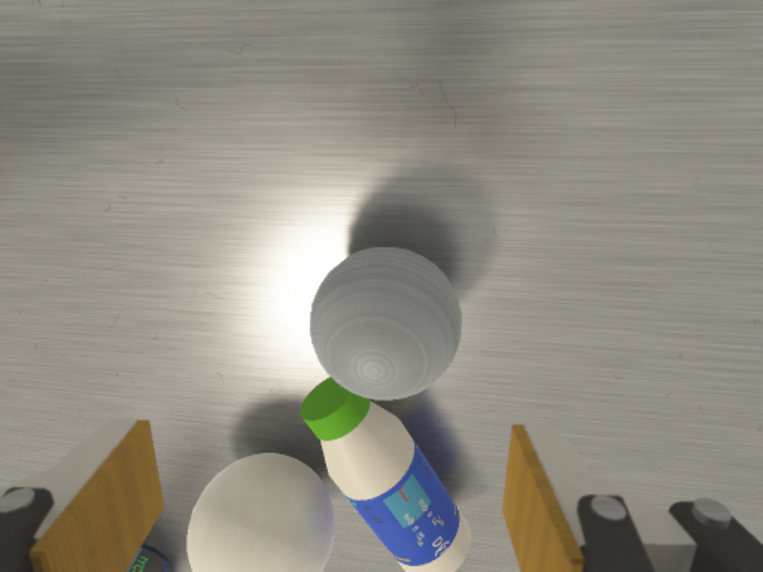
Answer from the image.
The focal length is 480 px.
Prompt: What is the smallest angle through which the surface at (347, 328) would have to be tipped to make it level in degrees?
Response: 35°

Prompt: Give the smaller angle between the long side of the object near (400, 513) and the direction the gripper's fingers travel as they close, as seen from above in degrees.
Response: 61°

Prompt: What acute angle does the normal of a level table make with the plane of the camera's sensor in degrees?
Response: 59°

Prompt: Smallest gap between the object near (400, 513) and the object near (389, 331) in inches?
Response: 0.6 inches

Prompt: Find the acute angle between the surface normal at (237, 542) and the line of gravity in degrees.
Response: 49°

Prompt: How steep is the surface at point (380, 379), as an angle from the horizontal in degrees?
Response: 9°

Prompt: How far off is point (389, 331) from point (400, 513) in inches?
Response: 4.5 inches

